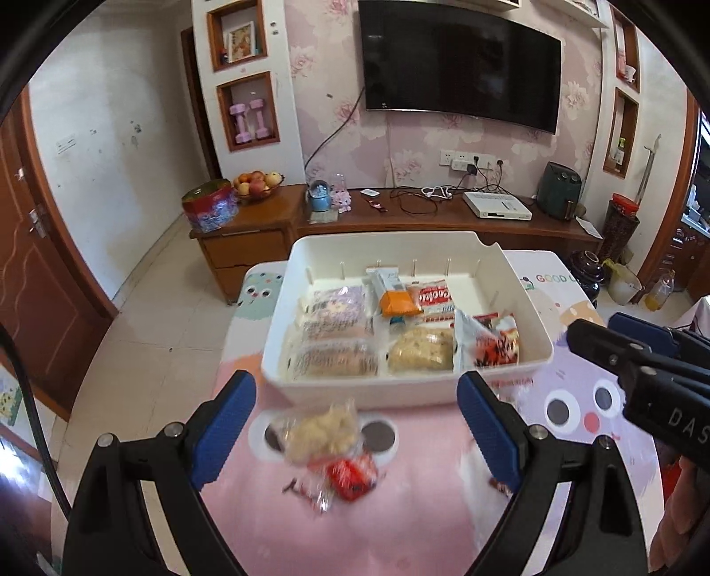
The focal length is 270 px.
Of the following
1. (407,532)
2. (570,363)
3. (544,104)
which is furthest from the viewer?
(544,104)

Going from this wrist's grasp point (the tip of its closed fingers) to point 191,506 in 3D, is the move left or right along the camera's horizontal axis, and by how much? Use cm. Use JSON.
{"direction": "left", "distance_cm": 3.8}

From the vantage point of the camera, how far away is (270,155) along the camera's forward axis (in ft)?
3.952

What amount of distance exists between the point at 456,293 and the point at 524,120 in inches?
52.83

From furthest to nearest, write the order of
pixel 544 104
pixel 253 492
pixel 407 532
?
pixel 544 104, pixel 253 492, pixel 407 532

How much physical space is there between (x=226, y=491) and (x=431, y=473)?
9.25 inches

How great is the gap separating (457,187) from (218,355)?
5.119 feet

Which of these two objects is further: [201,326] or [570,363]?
[201,326]

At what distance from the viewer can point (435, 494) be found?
8.93 inches

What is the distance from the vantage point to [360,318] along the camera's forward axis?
1.098 feet

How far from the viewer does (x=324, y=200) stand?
124.7cm

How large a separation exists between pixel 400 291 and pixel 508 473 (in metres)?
0.321

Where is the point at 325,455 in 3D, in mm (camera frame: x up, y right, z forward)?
(-167, -30, 259)

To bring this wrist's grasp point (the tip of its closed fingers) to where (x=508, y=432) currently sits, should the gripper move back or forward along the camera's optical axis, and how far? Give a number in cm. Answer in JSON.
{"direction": "back", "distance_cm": 6.2}

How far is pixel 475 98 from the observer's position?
0.977m

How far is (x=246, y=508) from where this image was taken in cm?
22.2

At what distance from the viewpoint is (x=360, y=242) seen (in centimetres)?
41.7

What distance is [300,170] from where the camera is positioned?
4.192 feet

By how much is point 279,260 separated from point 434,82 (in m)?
1.143

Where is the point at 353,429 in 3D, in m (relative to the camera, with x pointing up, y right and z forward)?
(-0.136, 0.000, 0.264)

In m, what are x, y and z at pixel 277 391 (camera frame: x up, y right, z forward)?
(-0.118, -0.099, 0.333)

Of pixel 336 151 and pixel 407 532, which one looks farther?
pixel 336 151

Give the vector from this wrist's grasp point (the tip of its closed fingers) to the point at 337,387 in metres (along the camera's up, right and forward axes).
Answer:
(-0.047, -0.014, 0.118)

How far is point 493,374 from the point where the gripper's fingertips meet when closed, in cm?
17.8

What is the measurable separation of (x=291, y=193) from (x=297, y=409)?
3.888ft

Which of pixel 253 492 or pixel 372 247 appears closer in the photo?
pixel 253 492

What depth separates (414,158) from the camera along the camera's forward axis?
130.9cm
